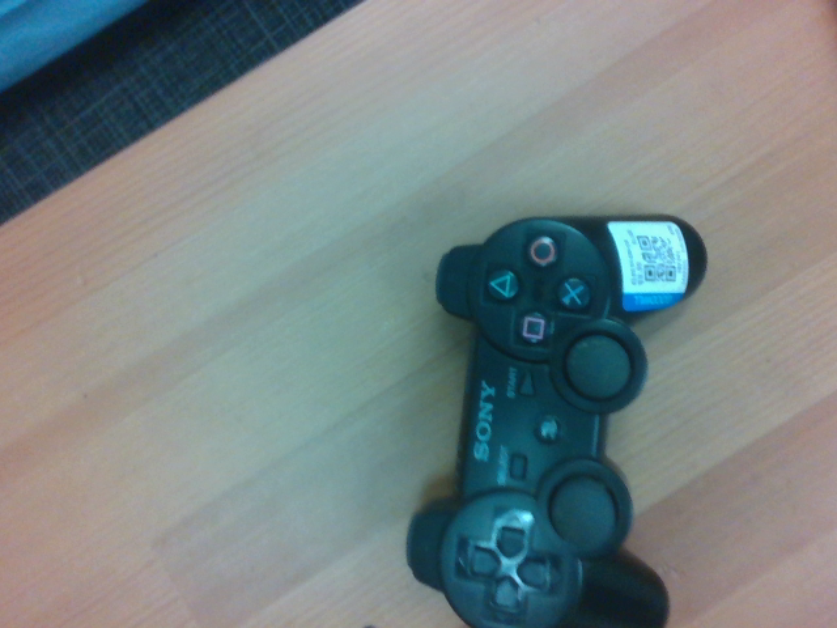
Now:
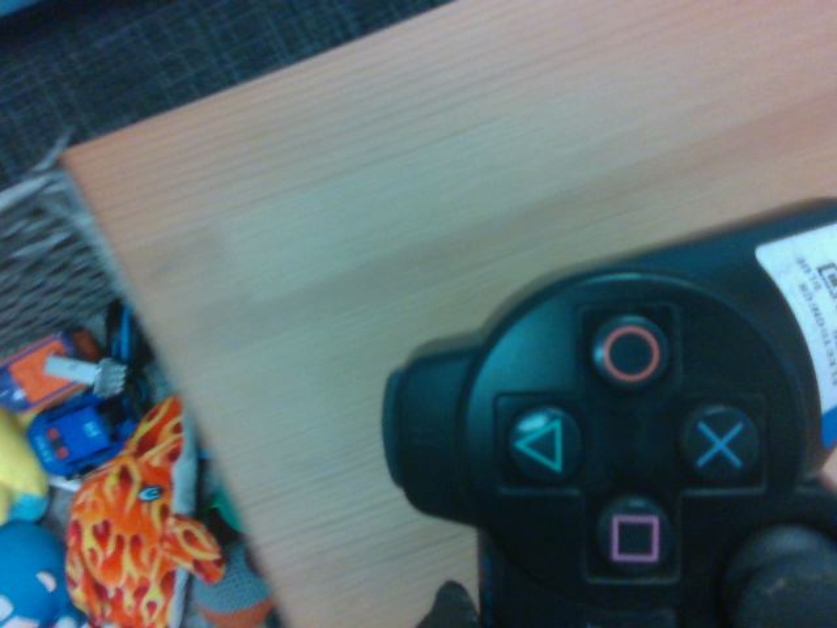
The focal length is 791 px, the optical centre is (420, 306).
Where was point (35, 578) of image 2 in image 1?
out of view
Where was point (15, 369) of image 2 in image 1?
out of view
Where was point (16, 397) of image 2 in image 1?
out of view
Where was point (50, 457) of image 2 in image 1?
out of view
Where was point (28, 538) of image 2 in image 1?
out of view
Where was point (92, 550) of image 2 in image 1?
out of view
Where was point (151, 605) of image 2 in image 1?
out of view
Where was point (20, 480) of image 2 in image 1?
out of view
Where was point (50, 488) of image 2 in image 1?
out of view
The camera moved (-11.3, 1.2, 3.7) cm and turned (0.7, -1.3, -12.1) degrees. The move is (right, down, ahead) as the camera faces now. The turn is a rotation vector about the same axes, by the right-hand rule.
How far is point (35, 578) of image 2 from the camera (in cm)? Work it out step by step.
Match in image 1: out of view, so can't triangulate
Depth ≈ 58.9 cm
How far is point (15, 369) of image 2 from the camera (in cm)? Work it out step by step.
Match in image 1: out of view, so can't triangulate
Depth ≈ 62.5 cm
